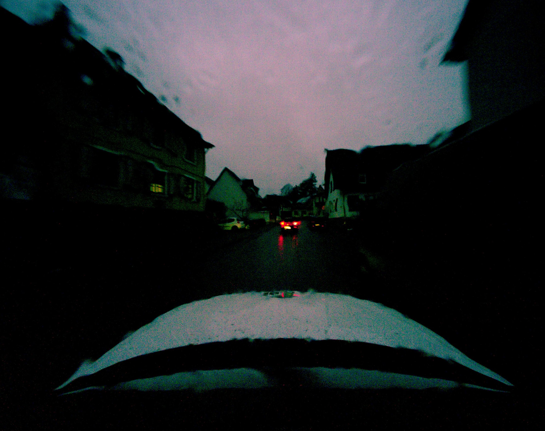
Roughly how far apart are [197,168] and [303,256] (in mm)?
12232

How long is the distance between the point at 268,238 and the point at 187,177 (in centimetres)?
740

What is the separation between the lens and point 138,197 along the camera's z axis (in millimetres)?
10715

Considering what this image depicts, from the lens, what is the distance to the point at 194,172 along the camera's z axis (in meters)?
15.7

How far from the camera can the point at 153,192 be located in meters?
11.7

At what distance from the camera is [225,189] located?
34366 mm

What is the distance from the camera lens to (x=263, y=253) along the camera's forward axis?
327 inches

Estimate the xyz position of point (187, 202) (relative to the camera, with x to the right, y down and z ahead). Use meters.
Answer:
(-6.46, -0.80, 14.74)

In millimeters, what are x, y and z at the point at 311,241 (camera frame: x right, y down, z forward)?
(2148, 1634, 12475)

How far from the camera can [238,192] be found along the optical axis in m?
34.2

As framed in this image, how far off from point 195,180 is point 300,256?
11494 millimetres

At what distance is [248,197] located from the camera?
34093mm

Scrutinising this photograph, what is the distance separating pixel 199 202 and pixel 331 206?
19206mm

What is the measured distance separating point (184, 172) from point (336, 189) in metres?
17.7

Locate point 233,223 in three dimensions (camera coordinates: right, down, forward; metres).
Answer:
(-4.40, 0.95, 21.02)

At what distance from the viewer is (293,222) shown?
1885 centimetres

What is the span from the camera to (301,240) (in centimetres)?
1296

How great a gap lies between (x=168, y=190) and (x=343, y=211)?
1764cm
